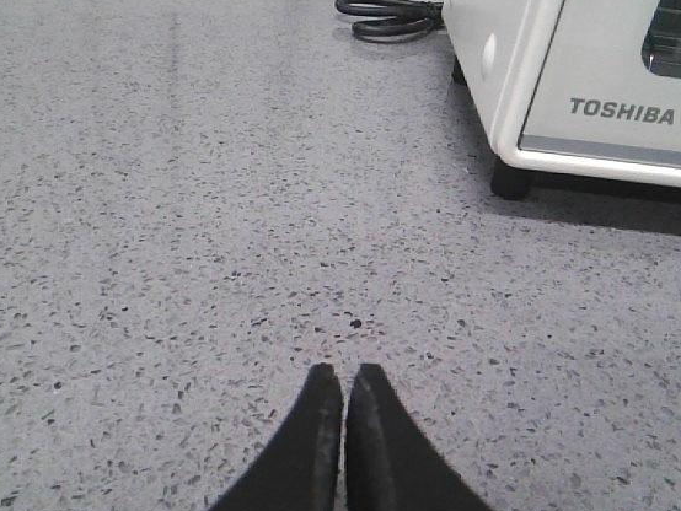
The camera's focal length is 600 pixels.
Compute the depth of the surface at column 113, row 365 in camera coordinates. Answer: 184 millimeters
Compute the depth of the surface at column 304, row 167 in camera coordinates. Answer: 298 millimeters
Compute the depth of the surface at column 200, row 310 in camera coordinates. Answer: 206 millimeters
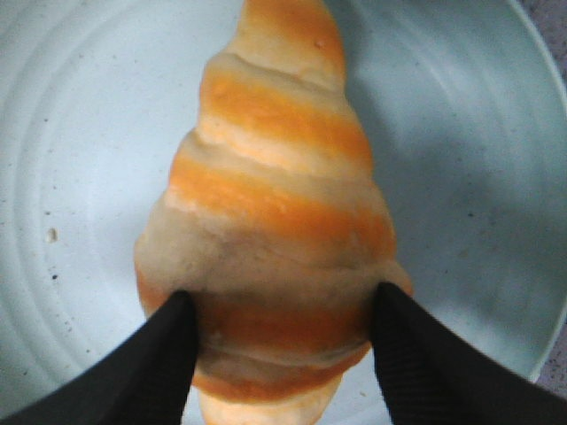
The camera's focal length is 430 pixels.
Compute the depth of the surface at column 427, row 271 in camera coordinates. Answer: 165 millimeters
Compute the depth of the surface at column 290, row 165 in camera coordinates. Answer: 110 millimeters
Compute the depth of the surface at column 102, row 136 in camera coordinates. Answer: 150 millimeters
